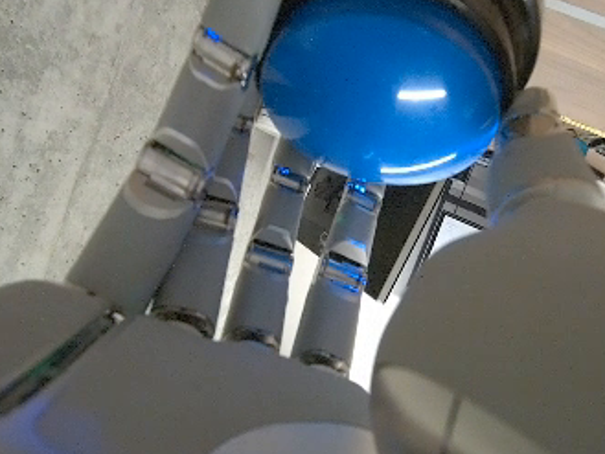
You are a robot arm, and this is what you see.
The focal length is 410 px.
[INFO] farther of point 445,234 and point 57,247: Point 445,234
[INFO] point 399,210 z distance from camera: 39.3 inches
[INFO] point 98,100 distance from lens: 23.1 inches
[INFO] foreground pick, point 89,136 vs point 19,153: Point 19,153
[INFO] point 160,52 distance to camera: 26.7 inches
